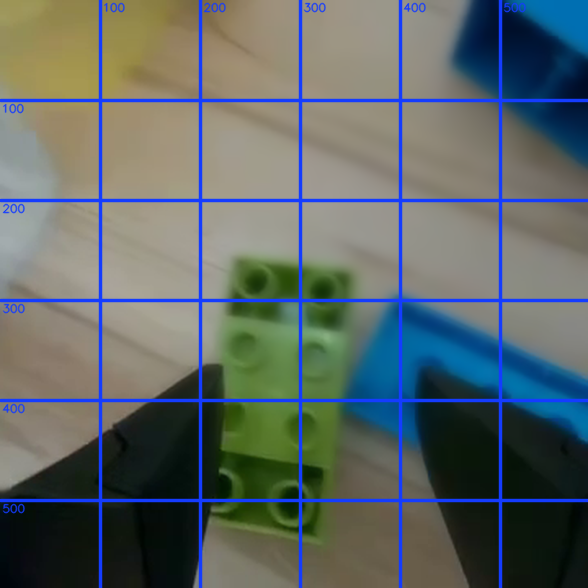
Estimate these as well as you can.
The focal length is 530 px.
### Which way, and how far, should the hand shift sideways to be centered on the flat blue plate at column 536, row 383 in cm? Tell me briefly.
Should be 5.5 cm to the right.

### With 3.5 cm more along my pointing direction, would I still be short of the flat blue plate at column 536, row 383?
No

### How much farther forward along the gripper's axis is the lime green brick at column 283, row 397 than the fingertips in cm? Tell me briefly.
Estimated 0.6 cm.

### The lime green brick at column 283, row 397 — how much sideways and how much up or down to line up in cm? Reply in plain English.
0.8 cm to the left and 0.6 cm down to line up with the lime green brick at column 283, row 397.

